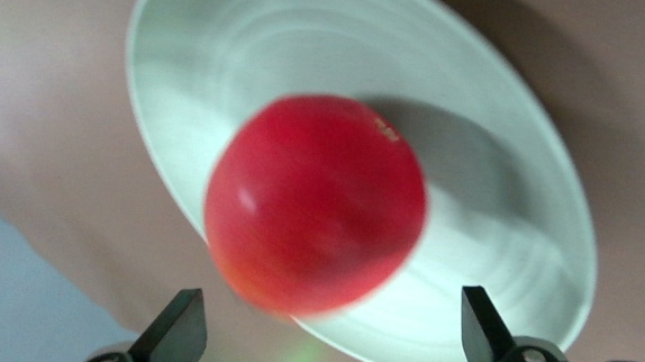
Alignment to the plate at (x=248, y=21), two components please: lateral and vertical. Left by 0.036 meters, up by 0.105 meters.
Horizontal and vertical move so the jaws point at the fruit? Left by 0.003 meters, up by 0.044 meters.
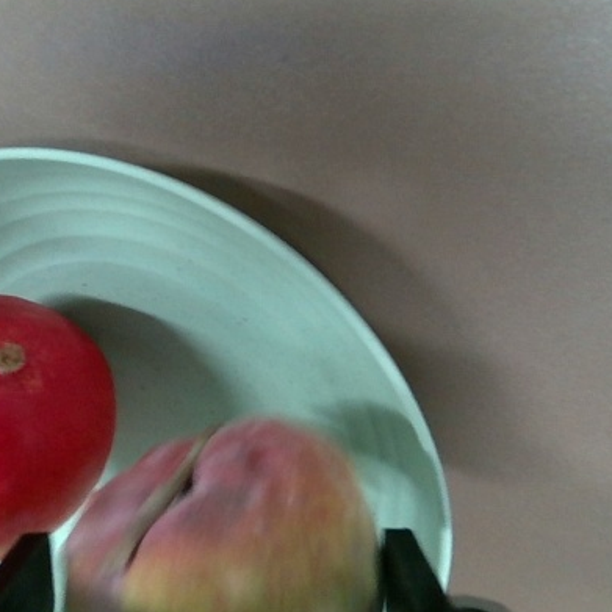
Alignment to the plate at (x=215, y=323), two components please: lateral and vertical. Left by 0.002 meters, up by 0.059 meters.
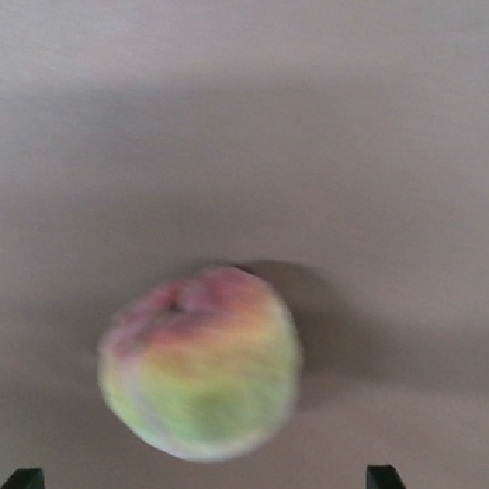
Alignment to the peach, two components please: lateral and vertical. Left by 0.003 meters, up by 0.028 meters.
